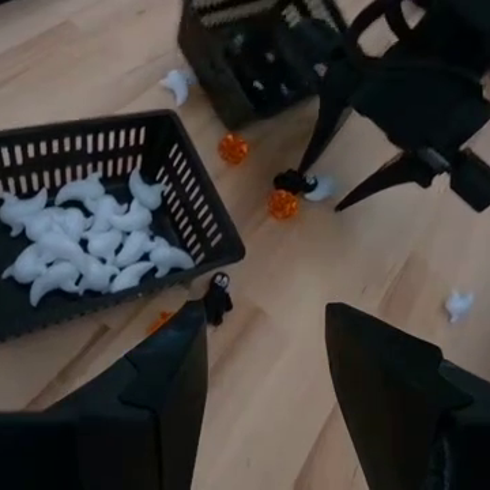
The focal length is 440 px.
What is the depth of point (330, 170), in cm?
38.7
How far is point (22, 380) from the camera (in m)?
0.23
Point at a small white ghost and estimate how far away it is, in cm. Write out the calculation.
Position in the image: (60, 276)
Opposite edges: (30, 288), (79, 273)
Apparent size = sqrt((79 - 30)^2 + (288 - 273)^2) = 51 px
Real size ≈ 2.8 cm
Distance from the camera = focal length * real size / apparent size = 440 * 2.8 / 51 = 24.2 cm
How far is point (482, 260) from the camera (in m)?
0.40
